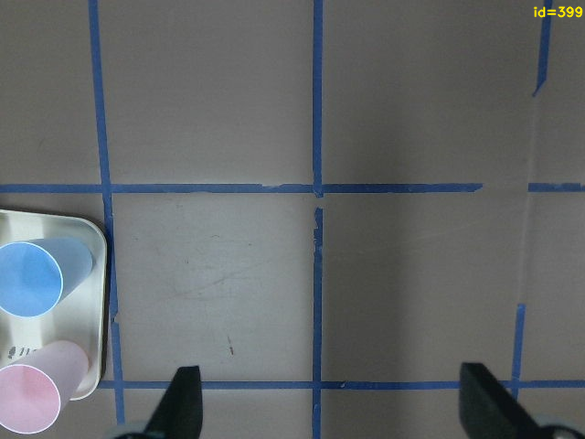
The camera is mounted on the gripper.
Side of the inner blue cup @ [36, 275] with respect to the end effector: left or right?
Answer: left
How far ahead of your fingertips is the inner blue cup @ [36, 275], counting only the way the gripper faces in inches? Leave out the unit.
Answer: 11.9
